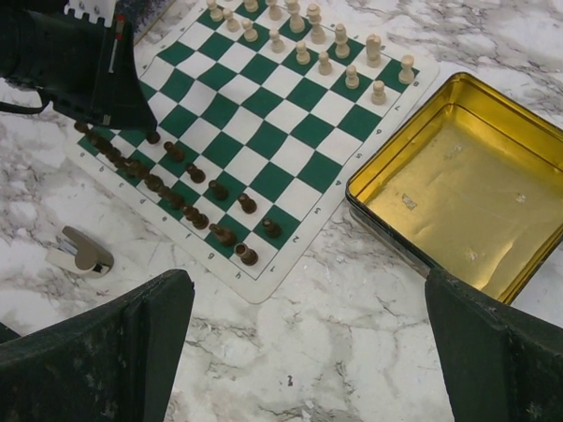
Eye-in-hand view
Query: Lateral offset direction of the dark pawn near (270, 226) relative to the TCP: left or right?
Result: Left, judging by the image.
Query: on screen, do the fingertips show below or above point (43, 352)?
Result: In the 2D image, the fingertips are above point (43, 352).
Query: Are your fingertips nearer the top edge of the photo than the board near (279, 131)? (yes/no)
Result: No.
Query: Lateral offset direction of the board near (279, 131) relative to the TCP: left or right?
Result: Left, judging by the image.
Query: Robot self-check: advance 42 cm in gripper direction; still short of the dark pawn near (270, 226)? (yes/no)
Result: No.
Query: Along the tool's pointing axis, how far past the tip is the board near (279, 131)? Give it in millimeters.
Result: 295 mm more.
